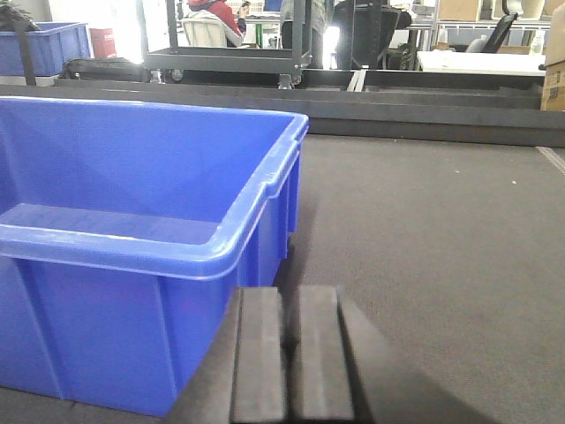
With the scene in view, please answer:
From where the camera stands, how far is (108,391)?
1.160 ft

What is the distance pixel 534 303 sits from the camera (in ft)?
1.609

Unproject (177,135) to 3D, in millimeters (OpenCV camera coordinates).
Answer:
(-141, -85, 589)

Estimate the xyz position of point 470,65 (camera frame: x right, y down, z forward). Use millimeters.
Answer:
(1023, -720, 2381)

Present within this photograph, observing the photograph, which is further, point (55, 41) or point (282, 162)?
point (55, 41)

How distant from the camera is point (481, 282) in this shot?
52.5cm

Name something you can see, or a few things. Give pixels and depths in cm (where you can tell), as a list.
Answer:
- conveyor (424, 230): 63.6 cm
- blue bin (131, 239)
- black cart (229, 57): 170.6 cm

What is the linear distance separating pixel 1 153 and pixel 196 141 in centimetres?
30.5

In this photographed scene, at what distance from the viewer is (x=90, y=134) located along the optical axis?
611 millimetres

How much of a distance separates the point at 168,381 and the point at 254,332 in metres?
0.272

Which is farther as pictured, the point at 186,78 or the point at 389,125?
the point at 186,78

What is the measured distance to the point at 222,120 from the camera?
1.865 feet

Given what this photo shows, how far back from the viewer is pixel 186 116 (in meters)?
0.574

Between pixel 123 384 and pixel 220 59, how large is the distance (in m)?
1.539

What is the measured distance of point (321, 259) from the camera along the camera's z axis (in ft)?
1.864

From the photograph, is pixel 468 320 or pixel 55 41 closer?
pixel 468 320

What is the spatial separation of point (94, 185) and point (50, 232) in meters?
0.399

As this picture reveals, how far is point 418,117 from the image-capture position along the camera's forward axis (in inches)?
38.52
